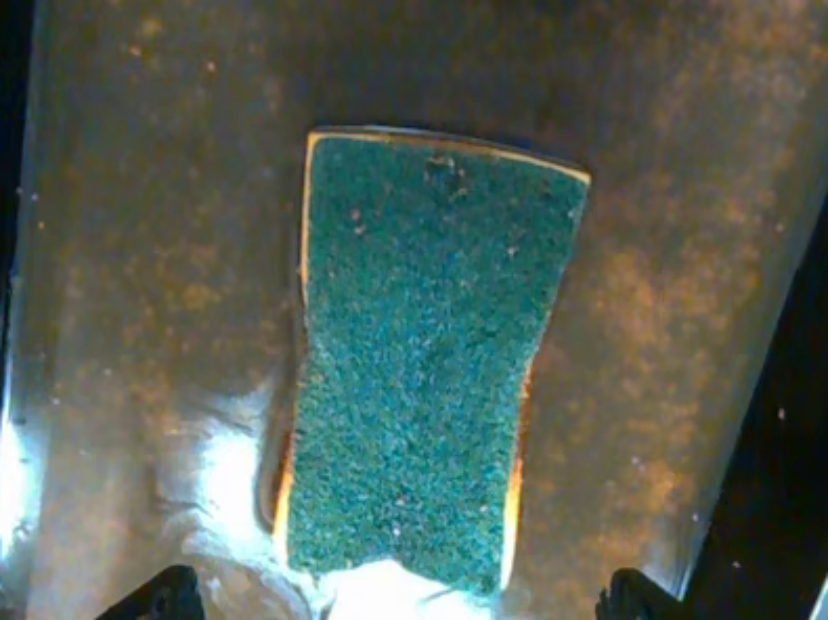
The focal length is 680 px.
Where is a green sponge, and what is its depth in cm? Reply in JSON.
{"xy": [441, 214], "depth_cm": 12.5}
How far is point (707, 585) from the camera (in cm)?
16.9
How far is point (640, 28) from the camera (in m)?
0.144
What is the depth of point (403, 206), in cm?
12.4
